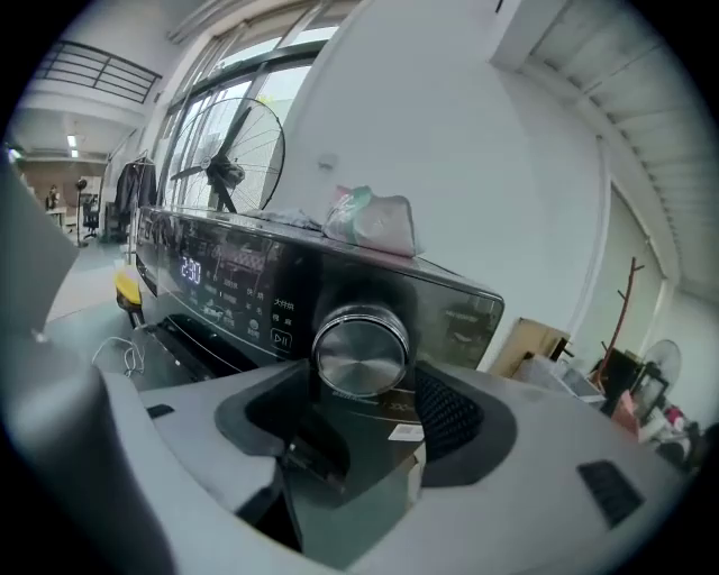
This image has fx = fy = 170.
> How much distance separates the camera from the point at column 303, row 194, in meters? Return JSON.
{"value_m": 0.934}
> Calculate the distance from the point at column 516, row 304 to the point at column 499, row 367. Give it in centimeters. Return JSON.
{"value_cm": 48.5}
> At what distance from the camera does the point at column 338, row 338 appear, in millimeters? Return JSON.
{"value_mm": 85}
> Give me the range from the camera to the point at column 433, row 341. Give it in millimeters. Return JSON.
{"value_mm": 98}
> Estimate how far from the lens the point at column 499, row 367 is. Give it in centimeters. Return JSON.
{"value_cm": 95.6}
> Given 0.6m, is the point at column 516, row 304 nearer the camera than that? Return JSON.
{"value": false}
